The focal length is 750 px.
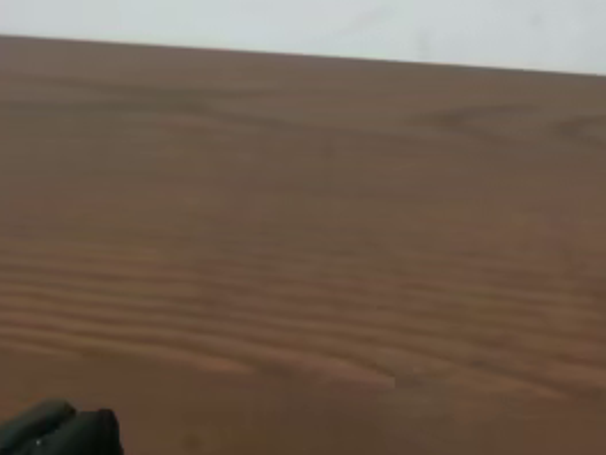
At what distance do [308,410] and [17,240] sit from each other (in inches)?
8.33

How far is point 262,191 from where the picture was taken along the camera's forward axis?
46.6 centimetres

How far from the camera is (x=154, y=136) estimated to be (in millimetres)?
534

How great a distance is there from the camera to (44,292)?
0.406m

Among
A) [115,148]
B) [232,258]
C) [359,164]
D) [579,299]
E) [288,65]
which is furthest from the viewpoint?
[288,65]

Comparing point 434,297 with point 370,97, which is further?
point 370,97

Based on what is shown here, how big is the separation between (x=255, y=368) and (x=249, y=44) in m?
0.371

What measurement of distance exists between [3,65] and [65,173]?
0.202m

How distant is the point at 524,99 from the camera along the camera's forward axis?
0.547m

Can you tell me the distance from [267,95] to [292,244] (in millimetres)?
192

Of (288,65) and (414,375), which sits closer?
(414,375)

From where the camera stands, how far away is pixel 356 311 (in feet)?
1.210

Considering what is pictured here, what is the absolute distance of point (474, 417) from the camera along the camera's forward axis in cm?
30.6

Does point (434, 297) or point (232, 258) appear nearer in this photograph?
point (434, 297)

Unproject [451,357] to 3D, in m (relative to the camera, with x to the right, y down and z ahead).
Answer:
(0.067, 0.059, 0.335)

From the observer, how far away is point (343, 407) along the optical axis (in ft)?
1.049

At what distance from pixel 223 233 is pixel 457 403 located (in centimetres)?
17.8

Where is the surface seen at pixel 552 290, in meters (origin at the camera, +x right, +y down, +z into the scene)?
(0.126, 0.033, 0.366)

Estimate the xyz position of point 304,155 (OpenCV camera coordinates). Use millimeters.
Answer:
(3, -48, 499)

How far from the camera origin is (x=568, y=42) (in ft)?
1.852

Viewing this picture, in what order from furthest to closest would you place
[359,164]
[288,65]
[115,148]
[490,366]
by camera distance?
[288,65], [115,148], [359,164], [490,366]

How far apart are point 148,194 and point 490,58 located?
29.3cm

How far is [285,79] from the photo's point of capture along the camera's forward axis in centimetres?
59.7
